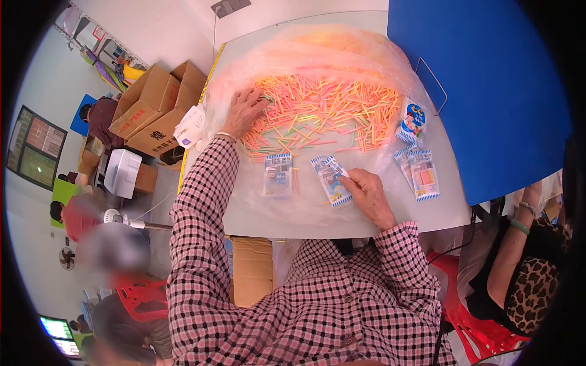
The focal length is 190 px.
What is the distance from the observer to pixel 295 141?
1.460 ft

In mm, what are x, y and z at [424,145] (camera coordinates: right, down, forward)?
(292, -81, 333)

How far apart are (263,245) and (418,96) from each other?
0.57m

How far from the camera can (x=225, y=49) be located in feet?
2.24

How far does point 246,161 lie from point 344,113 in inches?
10.47

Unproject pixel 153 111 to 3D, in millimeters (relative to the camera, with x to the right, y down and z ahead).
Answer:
(-613, -312, 615)

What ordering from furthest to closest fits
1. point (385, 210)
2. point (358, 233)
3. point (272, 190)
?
point (272, 190), point (358, 233), point (385, 210)

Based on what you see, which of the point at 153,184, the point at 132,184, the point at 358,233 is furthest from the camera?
the point at 153,184

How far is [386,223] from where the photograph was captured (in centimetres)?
28.7

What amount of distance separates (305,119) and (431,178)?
1.083 ft

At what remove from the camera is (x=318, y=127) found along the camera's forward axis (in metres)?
0.43

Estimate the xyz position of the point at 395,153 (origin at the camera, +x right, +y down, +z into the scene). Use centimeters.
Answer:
(21.9, -6.1, 35.2)

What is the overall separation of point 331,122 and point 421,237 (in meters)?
0.82

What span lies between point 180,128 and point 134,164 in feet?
4.12

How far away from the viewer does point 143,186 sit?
52.63 inches

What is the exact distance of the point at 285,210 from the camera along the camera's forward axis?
378 mm

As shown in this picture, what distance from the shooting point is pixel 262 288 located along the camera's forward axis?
507 millimetres

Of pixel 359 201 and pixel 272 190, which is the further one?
pixel 272 190

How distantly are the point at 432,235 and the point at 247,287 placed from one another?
2.993 feet

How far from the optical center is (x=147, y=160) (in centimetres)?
145.4

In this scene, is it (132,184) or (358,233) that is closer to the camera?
(358,233)

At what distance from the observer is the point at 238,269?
0.52m
